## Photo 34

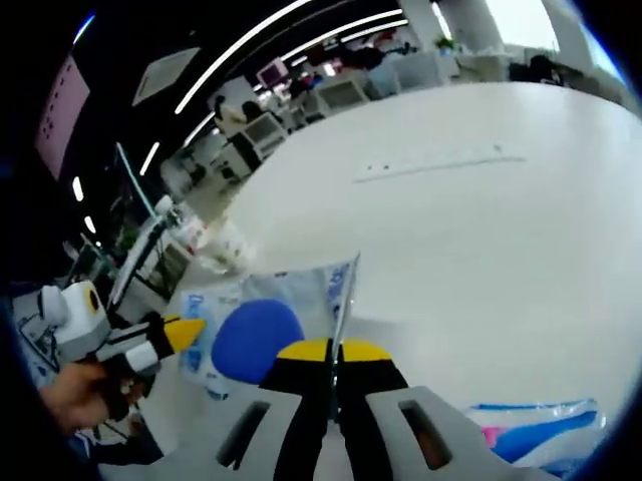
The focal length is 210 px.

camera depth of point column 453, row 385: 0.112 m
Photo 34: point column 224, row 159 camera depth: 3.708 m
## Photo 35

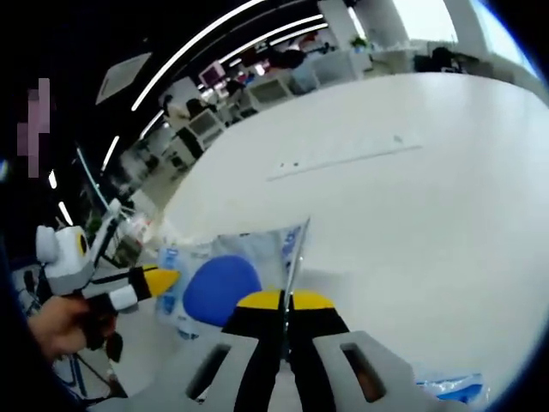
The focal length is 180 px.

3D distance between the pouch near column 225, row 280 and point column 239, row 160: 0.397 m
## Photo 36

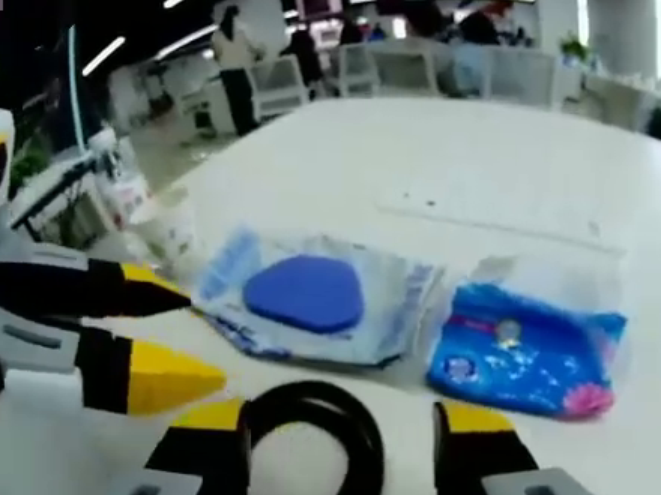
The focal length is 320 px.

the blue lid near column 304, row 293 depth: 0.257 m
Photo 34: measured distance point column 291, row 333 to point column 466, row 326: 0.135 m
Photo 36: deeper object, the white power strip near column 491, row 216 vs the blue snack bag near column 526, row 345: the white power strip
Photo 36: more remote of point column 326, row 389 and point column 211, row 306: point column 211, row 306
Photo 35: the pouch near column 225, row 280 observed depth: 0.153 m
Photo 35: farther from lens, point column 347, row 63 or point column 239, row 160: point column 347, row 63
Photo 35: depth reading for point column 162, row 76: 3.184 m
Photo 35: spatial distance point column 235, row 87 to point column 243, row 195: 2.700 m
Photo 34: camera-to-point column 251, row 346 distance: 0.135 m
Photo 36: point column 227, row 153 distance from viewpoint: 0.668 m
